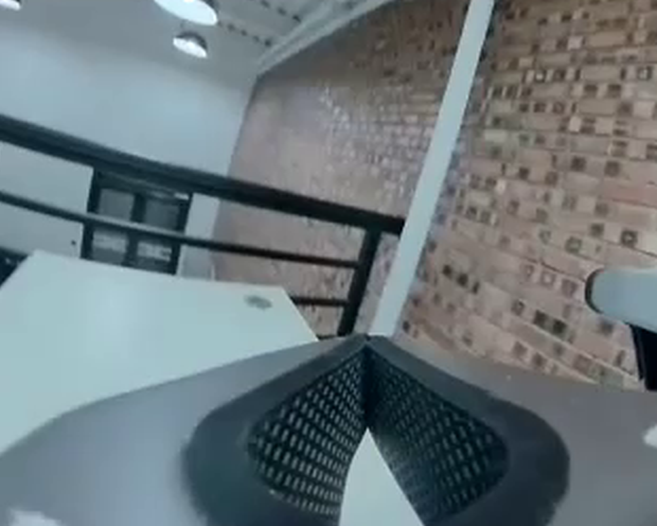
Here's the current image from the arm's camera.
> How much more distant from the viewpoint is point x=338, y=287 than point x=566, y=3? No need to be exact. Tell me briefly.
1.2 m.
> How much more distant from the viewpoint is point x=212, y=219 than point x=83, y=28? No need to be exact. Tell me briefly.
2.8 m.
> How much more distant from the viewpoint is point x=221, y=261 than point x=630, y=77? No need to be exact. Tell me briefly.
4.6 m.
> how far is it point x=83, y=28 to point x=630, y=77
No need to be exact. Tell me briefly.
It comes to 6.5 m.
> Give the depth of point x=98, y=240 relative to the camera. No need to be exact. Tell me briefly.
Looks like 6.1 m.
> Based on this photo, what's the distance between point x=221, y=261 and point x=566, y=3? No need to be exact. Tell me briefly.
It's about 5.3 m.
